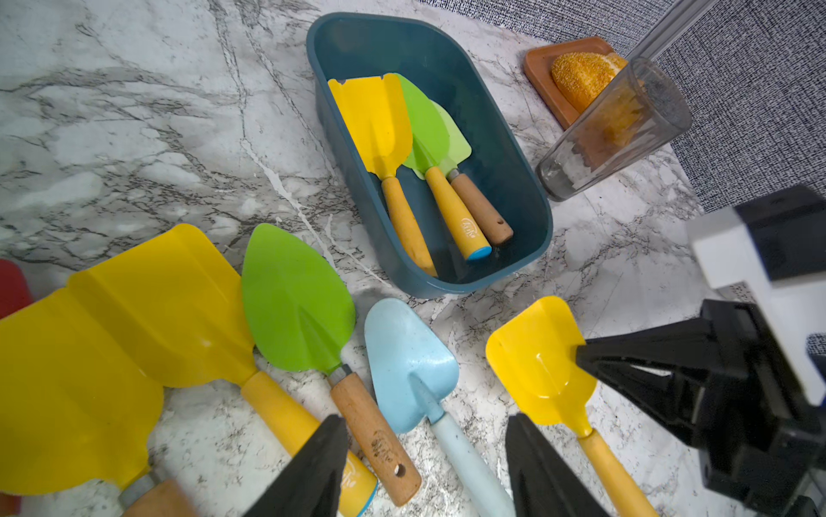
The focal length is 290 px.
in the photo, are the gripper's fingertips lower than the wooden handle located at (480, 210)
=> yes
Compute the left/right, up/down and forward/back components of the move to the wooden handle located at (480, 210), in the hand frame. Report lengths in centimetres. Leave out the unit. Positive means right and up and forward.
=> +5.7, +0.4, +20.9
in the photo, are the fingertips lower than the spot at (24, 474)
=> no
